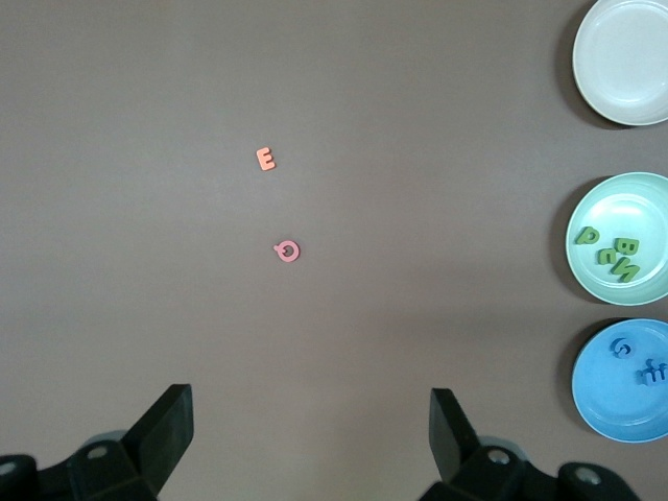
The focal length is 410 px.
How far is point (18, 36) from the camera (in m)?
0.609
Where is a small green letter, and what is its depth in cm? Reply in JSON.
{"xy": [590, 235], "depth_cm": 60.6}
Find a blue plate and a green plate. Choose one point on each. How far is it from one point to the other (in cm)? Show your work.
Blue plate: pixel (620, 371), depth ≈ 63.0 cm
Green plate: pixel (618, 224), depth ≈ 60.9 cm
Offset across the image ≈ 22.9 cm
Depth offset = 63.0 − 60.9 = 2.1 cm
Total distance = √(offset across the image² + depth offset²) = √(22.9² + 2.1²) = 23.0 cm
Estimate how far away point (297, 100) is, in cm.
60.8
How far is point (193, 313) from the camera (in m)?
0.646
